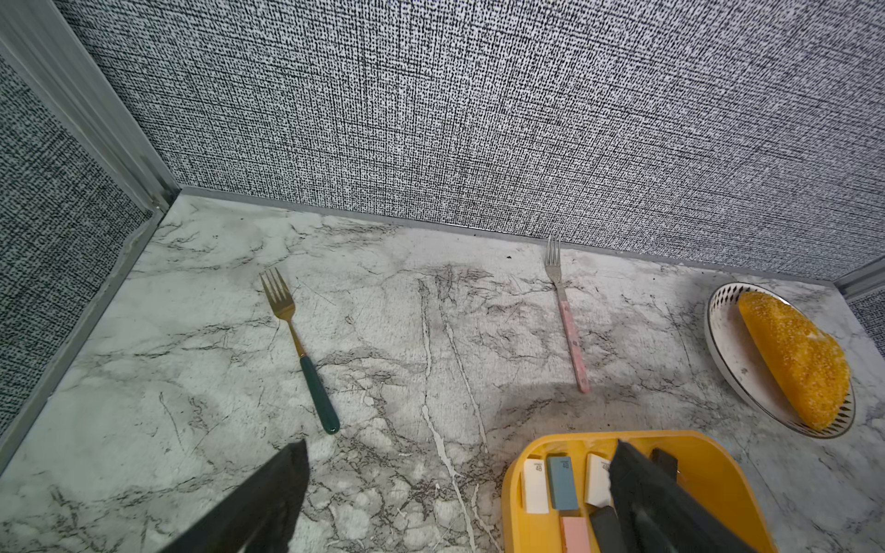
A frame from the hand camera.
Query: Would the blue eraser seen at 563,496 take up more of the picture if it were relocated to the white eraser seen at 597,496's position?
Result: yes
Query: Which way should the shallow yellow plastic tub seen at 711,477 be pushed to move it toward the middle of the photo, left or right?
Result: left
